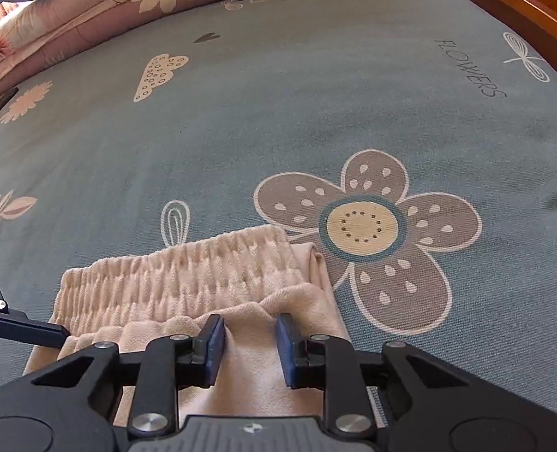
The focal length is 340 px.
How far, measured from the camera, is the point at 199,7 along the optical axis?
617mm

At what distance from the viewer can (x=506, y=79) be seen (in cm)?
28.3

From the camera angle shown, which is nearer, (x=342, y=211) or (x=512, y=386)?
(x=512, y=386)

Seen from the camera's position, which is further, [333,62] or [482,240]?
[333,62]

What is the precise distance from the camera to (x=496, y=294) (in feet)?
0.554

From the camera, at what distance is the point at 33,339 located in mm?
153

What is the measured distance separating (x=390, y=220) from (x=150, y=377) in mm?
183

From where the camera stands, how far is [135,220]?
260 millimetres

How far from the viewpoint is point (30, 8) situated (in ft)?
1.791

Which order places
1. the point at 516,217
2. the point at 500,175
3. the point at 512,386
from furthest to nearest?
the point at 500,175 > the point at 516,217 > the point at 512,386

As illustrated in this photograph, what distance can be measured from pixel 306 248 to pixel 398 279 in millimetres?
62

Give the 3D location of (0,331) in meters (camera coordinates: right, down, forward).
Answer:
(-0.159, 0.059, 0.143)

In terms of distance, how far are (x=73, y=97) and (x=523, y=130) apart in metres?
0.611

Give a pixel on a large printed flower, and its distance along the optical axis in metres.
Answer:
(366, 240), 0.211 metres

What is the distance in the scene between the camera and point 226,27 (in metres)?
0.480

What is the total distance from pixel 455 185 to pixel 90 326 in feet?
0.813

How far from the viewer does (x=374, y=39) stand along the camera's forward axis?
1.205ft

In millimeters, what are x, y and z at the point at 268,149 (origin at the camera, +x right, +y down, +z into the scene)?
(-8, -63, 278)
